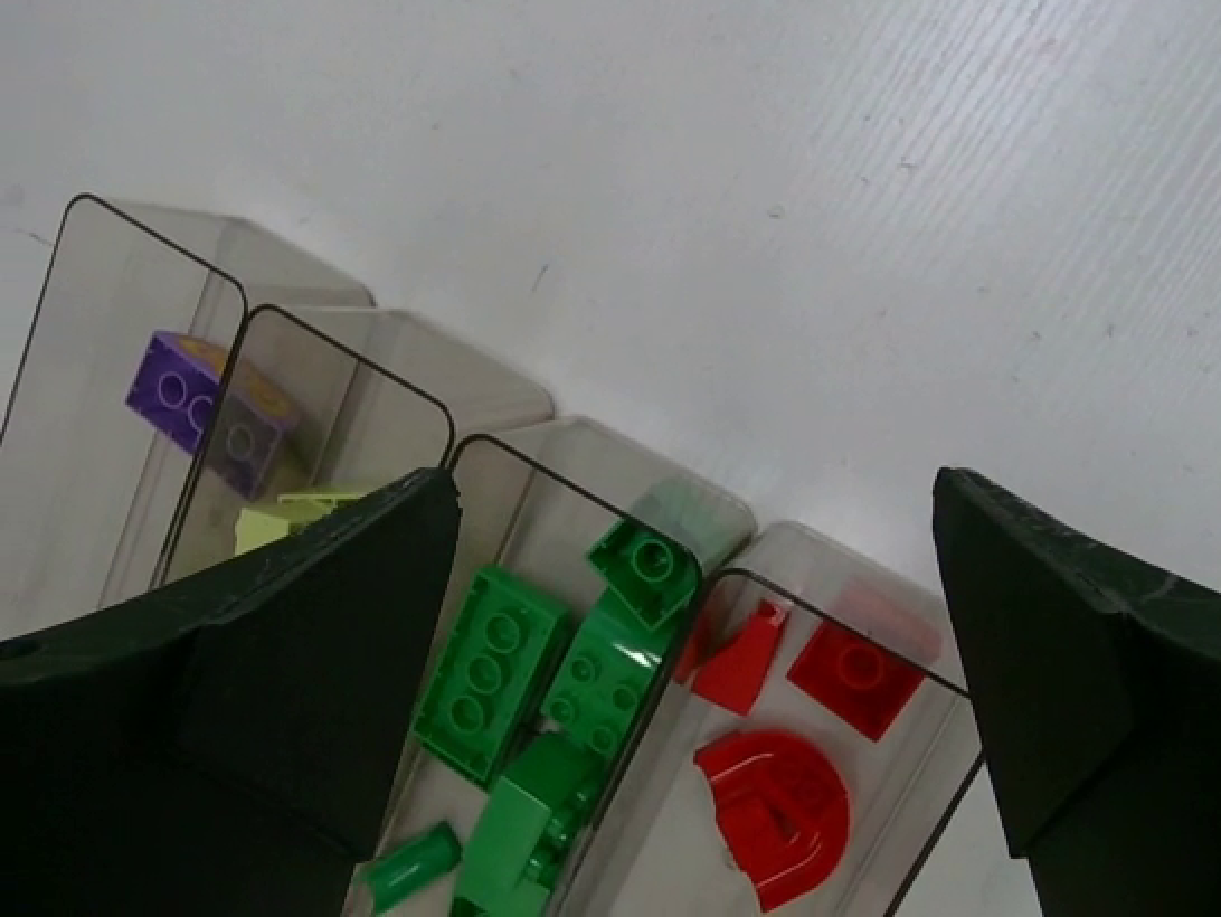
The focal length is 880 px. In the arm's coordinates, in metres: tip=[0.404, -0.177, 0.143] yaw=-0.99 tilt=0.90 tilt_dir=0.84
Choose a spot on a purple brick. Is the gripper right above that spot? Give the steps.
Purple brick: at (175, 385)
Going straight down, the gripper lands at: (830, 434)
Offset right in the picture: about -0.232 m
Offset up in the picture: about 0.016 m
Picture right, in the arm's axes = (cos(yaw), sin(yaw)) = (cos(-0.99), sin(-0.99)) = (0.549, -0.836)
Picture up, in the arm's axes = (-sin(yaw), cos(yaw)) = (0.836, 0.549)
Move = offset right * picture right + offset up * picture up = -0.232 * (0.549, -0.836) + 0.016 * (0.836, 0.549) = (-0.114, 0.203) m
Target = tip + move = (0.404, -0.177) + (-0.114, 0.203) = (0.290, 0.026) m
Length of the move = sqrt((-0.114)^2 + 0.203^2) = 0.233 m
Lined up (within 0.02 m)? 0.233 >= 0.02, so no
